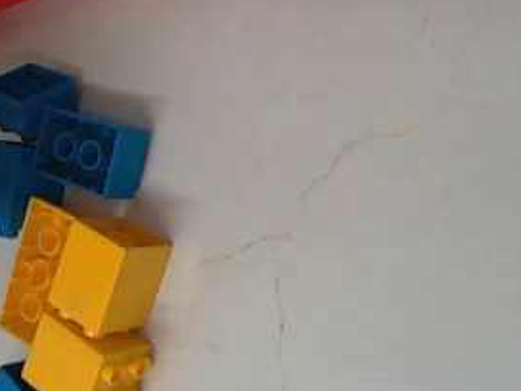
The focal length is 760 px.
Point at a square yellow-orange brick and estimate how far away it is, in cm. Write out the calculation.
Location: (110, 273)
Opposite edges: (89, 334), (127, 222)
Apparent span = sqrt((127 - 89)^2 + (334 - 222)^2) = 118 px
Actual span ≈ 4.9 cm
Distance = focal length * actual span / apparent span = 760 * 4.9 / 118 = 31.6 cm
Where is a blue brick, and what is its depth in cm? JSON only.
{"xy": [18, 96], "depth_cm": 34.7}
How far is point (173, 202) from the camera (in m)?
0.33
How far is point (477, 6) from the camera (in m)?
0.27
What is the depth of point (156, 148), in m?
0.34
